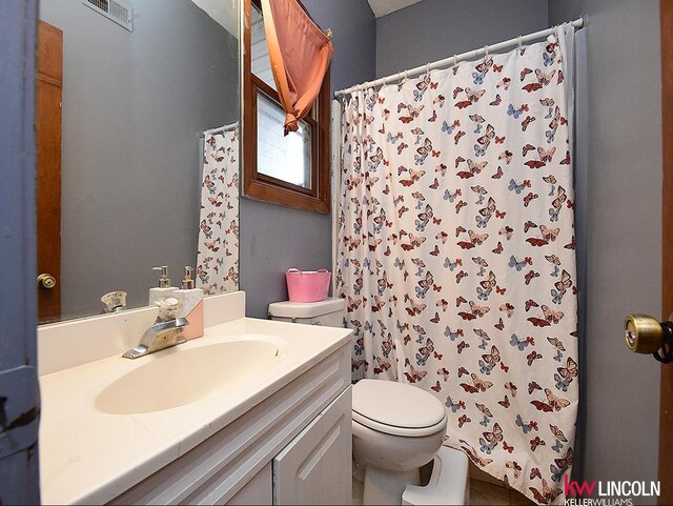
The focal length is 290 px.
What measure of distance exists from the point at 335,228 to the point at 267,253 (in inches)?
21.2

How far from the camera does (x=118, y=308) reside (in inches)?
27.4

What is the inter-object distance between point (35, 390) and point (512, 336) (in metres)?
1.39

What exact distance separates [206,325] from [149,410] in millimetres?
310

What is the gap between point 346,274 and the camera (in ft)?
5.23

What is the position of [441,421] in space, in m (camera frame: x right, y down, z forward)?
(0.33, 0.53, 0.91)

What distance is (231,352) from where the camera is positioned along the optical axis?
75 centimetres

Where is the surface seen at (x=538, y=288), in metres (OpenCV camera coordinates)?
(0.81, 0.14, 1.16)

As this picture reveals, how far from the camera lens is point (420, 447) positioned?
82 cm

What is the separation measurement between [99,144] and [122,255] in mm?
265

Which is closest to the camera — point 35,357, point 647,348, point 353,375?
point 35,357

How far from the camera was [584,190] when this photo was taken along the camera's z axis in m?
1.09

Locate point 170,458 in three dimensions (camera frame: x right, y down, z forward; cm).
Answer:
(-18, 22, 31)

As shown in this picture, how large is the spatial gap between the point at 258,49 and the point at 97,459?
4.18 ft

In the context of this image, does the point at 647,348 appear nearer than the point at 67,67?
Yes

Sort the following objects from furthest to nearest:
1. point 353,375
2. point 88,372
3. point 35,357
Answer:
point 353,375 → point 88,372 → point 35,357

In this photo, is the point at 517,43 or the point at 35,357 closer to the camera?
the point at 35,357

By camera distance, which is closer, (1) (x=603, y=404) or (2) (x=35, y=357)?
(2) (x=35, y=357)

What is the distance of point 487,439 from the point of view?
4.00 feet

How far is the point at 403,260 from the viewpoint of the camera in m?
1.43

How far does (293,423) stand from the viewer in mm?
509

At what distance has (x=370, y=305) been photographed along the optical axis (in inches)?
59.5

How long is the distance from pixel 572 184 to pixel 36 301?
1.49m
